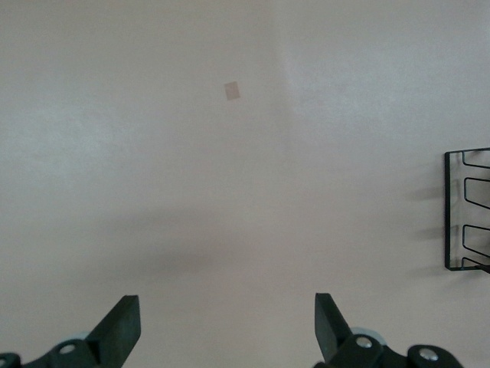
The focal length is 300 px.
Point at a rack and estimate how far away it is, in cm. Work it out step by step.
Position in the image: (467, 211)
Opposite edges: (467, 149), (467, 269)
Span in pixels = 269 − 149 = 120 px
Actual span ≈ 22.7 cm
Distance from the camera = focal length × actual span / span in pixels = 300 × 22.7 / 120 = 56.8 cm
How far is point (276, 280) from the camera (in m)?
0.580
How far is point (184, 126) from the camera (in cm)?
54.9
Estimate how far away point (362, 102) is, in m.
0.533
